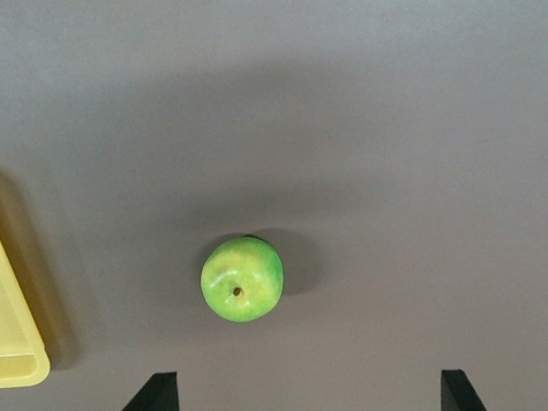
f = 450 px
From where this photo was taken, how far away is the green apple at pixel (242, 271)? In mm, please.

Close to 415 mm.

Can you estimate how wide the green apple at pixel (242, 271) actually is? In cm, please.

Probably around 7.7 cm.

